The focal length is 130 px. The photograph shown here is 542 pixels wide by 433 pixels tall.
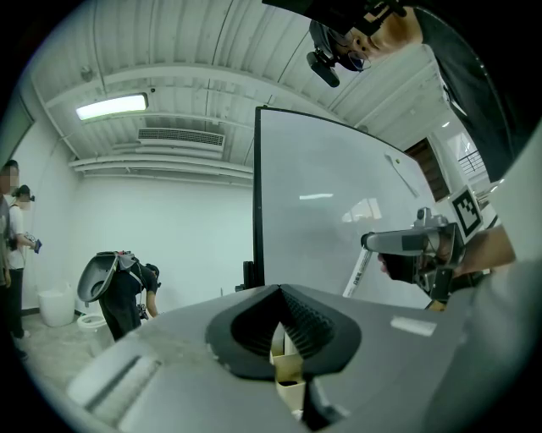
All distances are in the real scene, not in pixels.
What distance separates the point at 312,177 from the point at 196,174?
2204 millimetres

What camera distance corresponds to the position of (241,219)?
6.988ft

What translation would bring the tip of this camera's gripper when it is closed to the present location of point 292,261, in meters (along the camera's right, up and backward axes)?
(0.035, -0.039, -0.147)

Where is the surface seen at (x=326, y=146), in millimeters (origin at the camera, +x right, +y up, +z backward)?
(187, 244, -387)

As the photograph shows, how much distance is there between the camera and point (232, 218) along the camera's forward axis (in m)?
2.074

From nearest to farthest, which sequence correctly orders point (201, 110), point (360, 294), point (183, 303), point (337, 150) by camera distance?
point (360, 294) < point (337, 150) < point (201, 110) < point (183, 303)

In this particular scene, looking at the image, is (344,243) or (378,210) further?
(378,210)

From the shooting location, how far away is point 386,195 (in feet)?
1.215

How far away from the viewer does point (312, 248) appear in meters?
0.273

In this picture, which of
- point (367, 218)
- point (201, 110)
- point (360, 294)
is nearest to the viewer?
point (360, 294)

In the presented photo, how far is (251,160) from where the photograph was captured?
2.127 m

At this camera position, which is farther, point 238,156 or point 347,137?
point 238,156

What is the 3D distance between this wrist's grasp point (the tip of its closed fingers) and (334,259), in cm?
22.0

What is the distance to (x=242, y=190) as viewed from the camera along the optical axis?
224.4cm

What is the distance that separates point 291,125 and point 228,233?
1.873 metres

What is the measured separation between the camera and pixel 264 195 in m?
0.291

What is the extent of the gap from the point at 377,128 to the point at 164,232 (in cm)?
368.7

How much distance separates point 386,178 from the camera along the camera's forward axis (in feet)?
1.318

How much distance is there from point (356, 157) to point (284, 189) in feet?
1.113

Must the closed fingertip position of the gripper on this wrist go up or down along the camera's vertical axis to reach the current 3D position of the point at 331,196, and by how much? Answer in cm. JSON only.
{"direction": "up", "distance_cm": 11.0}

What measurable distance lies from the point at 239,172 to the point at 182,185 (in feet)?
3.319

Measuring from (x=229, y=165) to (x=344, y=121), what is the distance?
173.6 cm

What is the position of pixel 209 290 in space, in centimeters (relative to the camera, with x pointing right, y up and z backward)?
(-94.7, -111.4, -167.7)

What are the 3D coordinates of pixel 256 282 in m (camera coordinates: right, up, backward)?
(-0.030, -0.124, -0.225)

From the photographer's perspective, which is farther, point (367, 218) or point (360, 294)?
point (367, 218)

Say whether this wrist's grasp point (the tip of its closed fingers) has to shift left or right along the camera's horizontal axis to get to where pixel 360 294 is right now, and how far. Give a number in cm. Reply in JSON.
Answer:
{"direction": "right", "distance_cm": 21.5}

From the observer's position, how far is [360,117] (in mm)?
1334
